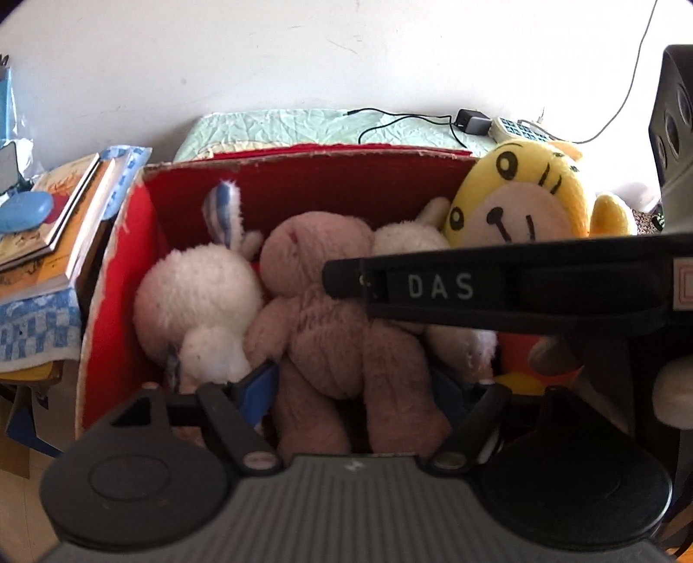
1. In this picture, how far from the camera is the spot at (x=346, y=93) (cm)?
Approximately 51.6 centimetres.
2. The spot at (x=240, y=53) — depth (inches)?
Approximately 16.1 inches.
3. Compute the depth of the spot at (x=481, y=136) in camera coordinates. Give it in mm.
Approximately 561 millimetres.
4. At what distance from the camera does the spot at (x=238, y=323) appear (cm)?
Approximately 13.5 centimetres.
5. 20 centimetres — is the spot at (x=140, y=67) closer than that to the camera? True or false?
False.
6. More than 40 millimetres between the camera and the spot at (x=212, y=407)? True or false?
True.
